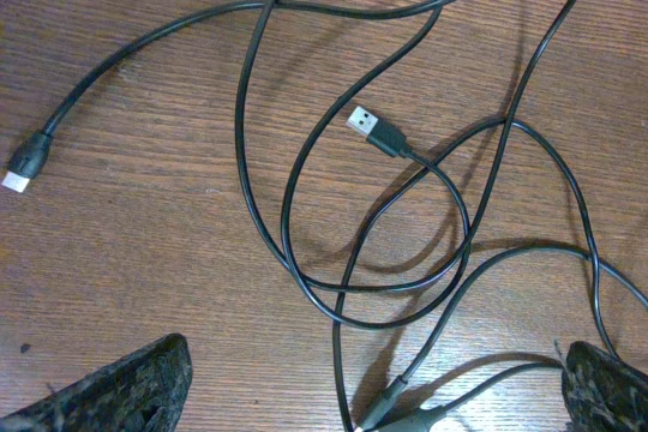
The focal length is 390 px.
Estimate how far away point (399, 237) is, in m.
0.21
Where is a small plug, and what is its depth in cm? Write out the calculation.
Pixel: (379, 132)
Opposite edges: (351, 114), (409, 152)
Apparent span = √((409 - 351)² + (152 - 114)²) = 69 px
Physical span ≈ 3.6 cm
Distance from the camera = focal length · physical span / apparent span = 390 · 3.6 / 69 = 20.3 cm
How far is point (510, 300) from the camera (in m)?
0.22
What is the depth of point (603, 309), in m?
0.24
